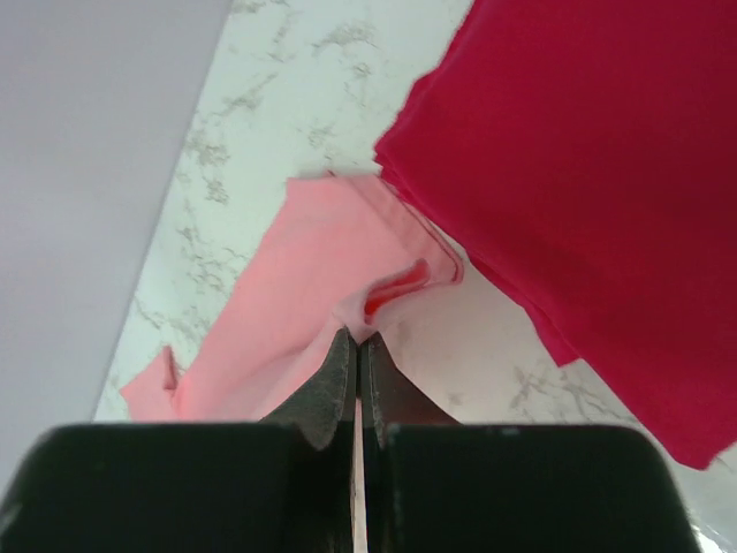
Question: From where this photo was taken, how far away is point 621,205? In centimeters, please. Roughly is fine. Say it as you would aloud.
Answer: eighteen centimetres

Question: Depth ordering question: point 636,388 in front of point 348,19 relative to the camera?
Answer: yes

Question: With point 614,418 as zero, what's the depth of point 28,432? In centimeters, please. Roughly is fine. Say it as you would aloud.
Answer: fifty centimetres

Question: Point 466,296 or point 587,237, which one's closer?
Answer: point 587,237

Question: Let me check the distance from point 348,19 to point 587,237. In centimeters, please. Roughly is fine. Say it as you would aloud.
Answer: twenty-eight centimetres

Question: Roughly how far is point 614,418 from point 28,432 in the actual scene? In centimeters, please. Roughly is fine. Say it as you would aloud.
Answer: eighty-six centimetres

